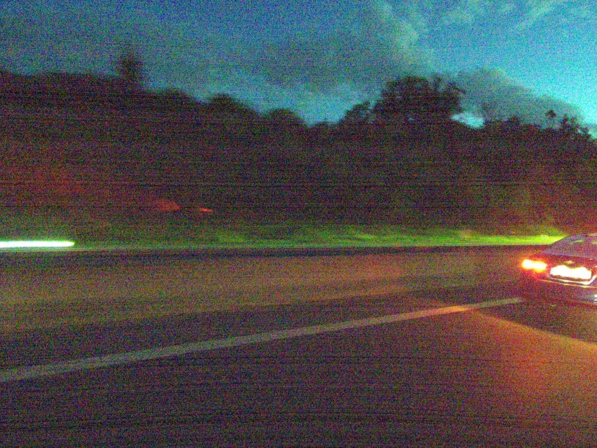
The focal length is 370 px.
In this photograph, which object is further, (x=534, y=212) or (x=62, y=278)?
(x=534, y=212)

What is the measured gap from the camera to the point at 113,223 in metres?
25.5

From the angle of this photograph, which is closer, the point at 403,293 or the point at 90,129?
the point at 403,293

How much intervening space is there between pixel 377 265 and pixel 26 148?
104 ft

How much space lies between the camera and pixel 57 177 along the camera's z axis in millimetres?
24942

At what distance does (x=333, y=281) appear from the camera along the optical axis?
24.0 feet

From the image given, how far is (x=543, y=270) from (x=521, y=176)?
248 ft

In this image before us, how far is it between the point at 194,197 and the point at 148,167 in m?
6.75

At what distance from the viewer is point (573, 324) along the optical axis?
380 cm

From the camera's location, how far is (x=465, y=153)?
66724 mm

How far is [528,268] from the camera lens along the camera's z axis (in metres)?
3.88

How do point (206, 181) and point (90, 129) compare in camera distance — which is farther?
point (90, 129)

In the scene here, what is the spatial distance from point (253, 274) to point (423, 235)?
34.2 metres

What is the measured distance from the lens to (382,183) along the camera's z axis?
36.6 meters

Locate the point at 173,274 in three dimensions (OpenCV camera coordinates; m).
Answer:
(-1.99, 0.78, 5.99)

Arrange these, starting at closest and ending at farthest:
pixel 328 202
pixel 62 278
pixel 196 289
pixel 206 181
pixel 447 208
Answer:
pixel 62 278
pixel 196 289
pixel 206 181
pixel 328 202
pixel 447 208

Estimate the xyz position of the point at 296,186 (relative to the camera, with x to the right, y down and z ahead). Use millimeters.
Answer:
(-161, -3794, 38271)

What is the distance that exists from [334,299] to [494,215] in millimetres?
47424

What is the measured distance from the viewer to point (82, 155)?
31.4 m

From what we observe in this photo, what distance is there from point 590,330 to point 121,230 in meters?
26.0

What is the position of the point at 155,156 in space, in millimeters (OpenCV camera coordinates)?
(-13020, -5882, 34453)

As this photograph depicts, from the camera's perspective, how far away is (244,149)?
1653 inches

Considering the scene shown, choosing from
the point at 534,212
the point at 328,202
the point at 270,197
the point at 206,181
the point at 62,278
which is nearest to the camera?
the point at 62,278
